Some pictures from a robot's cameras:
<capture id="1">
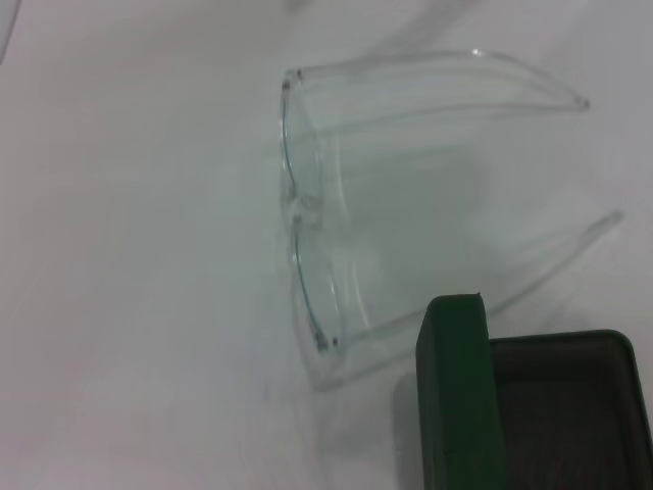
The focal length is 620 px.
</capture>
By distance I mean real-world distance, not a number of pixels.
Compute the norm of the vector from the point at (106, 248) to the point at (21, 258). Somewhere around 5.9 cm.
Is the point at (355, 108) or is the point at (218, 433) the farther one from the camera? It's the point at (355, 108).
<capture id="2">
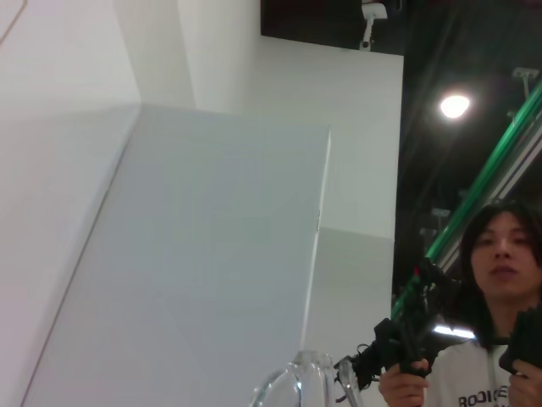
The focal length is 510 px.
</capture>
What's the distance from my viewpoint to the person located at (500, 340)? 100.7 cm or so.
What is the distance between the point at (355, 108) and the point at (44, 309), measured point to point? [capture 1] Somewhere around 21.3 cm.
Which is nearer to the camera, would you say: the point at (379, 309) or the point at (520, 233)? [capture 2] That's the point at (520, 233).
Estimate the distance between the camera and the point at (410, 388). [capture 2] 84.1 cm.
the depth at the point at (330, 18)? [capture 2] Approximately 268.6 cm.
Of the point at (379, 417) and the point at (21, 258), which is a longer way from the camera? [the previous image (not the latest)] The point at (21, 258) is farther.
